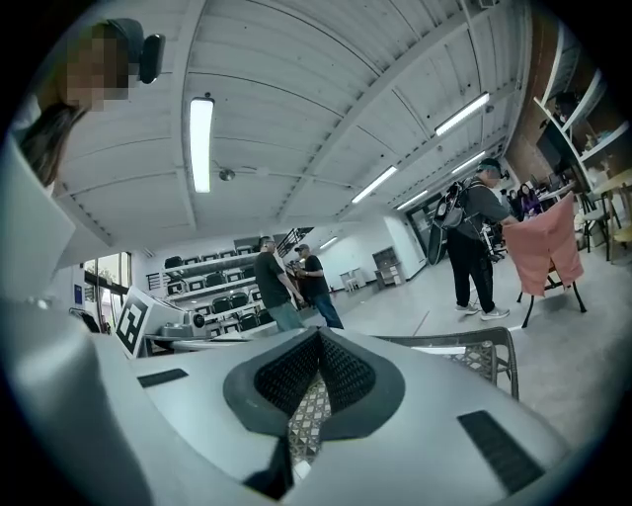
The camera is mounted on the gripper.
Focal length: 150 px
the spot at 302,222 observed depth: 4.05 metres
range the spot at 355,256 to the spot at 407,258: 1.86 metres
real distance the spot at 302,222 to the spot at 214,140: 2.87 metres
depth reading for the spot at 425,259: 5.45 metres
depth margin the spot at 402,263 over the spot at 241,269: 1.98 metres
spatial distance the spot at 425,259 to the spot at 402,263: 1.99 metres
